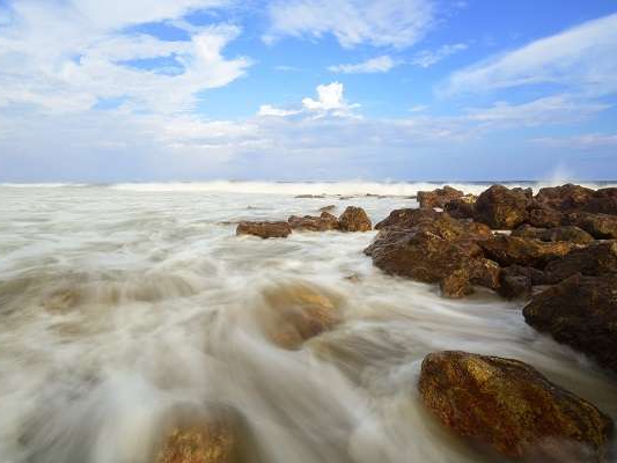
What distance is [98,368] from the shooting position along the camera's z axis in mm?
2915

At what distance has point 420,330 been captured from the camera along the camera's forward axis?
13.0 ft

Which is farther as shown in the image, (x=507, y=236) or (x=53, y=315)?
(x=507, y=236)

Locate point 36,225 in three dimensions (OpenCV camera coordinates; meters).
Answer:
(-6.63, -0.15, 9.56)

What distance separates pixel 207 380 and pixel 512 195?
833 centimetres

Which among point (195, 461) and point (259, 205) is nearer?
point (195, 461)

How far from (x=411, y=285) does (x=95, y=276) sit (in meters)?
3.93

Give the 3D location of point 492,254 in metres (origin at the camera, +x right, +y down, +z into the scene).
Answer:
(2.49, 0.31, 5.76)

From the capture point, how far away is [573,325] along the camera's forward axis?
339cm

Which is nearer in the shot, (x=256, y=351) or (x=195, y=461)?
(x=195, y=461)

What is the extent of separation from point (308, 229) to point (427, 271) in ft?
14.3

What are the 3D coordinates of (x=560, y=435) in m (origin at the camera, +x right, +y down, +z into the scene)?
(1.26, 1.03, 2.15)

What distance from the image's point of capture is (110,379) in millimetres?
2790

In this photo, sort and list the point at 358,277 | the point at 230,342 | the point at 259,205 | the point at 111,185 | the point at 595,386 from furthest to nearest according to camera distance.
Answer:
the point at 111,185, the point at 259,205, the point at 358,277, the point at 230,342, the point at 595,386

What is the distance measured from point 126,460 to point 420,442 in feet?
5.26

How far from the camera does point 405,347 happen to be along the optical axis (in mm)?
3588

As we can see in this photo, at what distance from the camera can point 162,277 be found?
5215 millimetres

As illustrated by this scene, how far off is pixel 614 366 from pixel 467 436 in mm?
1420

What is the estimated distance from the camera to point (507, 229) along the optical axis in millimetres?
8807

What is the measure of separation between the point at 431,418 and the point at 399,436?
0.72 feet

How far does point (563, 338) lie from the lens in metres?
3.45

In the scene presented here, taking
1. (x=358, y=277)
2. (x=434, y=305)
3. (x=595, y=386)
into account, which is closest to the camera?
(x=595, y=386)

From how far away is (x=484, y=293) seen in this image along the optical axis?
16.2 feet
